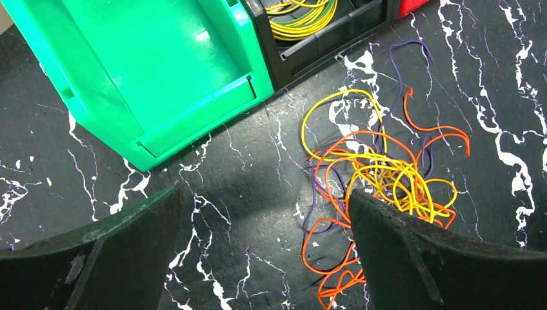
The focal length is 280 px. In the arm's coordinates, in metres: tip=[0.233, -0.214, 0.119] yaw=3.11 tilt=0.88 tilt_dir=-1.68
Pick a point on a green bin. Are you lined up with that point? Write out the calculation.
Green bin: pixel (153, 62)
Going straight down, the gripper lands at: (254, 177)
Error right in the image: about -0.088 m
Error up in the image: about 0.099 m
Image right, in the arm's axes = (cos(yaw), sin(yaw)) = (cos(3.11), sin(3.11)) = (-1.000, 0.032)
Image up, in the arm's axes = (-sin(yaw), cos(yaw)) = (-0.032, -1.000)
Move = error right * image right + error up * image up = -0.088 * (-1.000, 0.032) + 0.099 * (-0.032, -1.000) = (0.085, -0.102) m
New position = tip + move = (0.233, -0.214) + (0.085, -0.102) = (0.318, -0.316) m
Length of the move = sqrt(0.085^2 + (-0.102)^2) = 0.133 m
Lined up (within 0.02 m)? 0.133 >= 0.02, so no
